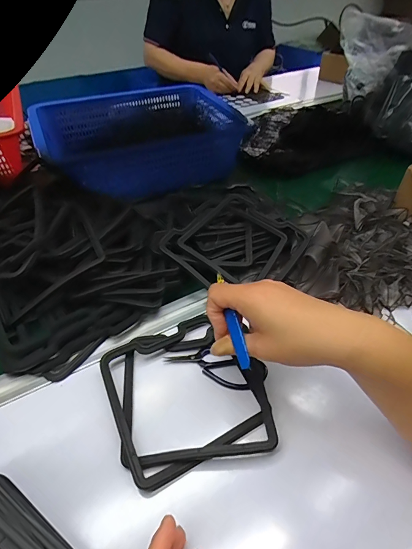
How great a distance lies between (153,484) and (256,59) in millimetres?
1337

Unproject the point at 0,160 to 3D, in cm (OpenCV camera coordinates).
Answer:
(-39.0, -21.6, 65.6)

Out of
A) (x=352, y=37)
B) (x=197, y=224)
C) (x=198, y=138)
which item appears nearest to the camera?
(x=197, y=224)

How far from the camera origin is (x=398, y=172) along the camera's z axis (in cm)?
81.4

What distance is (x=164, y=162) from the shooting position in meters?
0.67

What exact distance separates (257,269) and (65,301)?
10.47 inches

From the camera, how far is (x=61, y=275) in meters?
0.43

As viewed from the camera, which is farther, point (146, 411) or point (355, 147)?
point (355, 147)

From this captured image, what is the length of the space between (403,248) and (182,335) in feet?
1.12

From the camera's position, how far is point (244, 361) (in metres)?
0.32

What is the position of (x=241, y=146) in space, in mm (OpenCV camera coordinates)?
(84, -299, 804)

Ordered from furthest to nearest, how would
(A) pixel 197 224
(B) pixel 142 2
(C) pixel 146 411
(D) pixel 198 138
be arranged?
(B) pixel 142 2 > (D) pixel 198 138 > (A) pixel 197 224 > (C) pixel 146 411

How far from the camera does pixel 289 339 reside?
28.3 centimetres

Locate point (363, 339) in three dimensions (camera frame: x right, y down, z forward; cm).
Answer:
(12.3, 5.1, 26.8)

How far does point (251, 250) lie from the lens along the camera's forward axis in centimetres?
49.2

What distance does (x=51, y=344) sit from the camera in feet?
1.29

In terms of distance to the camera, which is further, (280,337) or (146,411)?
(146,411)

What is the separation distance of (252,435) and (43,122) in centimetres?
72.7

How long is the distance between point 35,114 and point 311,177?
56.9cm

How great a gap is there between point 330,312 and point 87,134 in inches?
28.68

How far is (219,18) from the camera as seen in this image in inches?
44.07

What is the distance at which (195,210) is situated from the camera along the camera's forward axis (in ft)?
1.84

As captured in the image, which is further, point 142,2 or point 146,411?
point 142,2
